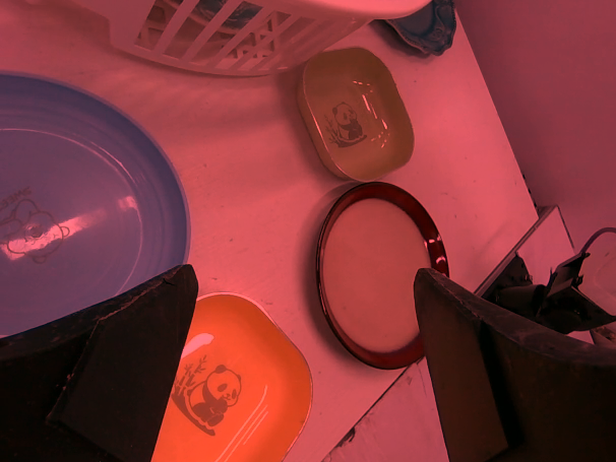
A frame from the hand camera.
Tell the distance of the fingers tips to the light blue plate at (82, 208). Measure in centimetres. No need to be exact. 21 centimeters
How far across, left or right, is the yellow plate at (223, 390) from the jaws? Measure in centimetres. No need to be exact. Left 7 centimeters
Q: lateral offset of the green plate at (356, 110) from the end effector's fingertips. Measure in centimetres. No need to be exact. Right 5 centimeters
